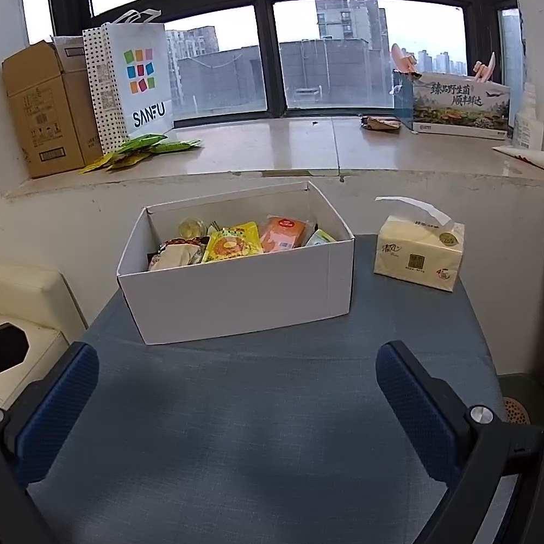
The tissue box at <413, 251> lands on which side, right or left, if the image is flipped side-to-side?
Left.
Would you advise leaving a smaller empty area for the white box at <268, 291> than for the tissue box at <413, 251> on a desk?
No.
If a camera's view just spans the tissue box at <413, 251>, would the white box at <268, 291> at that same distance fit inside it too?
No.
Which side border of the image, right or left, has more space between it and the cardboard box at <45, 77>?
Right.
